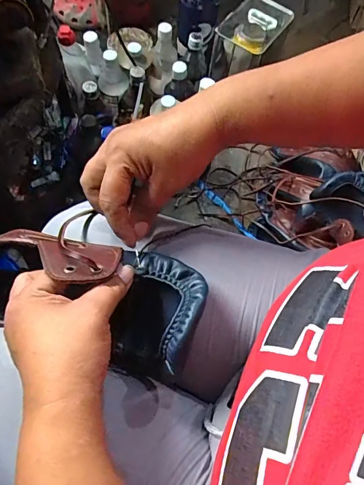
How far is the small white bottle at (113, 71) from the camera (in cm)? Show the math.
Opposite edges: (115, 50), (107, 95)
Physical span ~ 9.7 cm
Apparent span = sqrt((115 - 107)**2 + (95 - 50)**2) = 46 px
Focal length ~ 380 px
Depth = focal length * physical span / apparent span = 380 * 9.7 / 46 = 80.1 cm
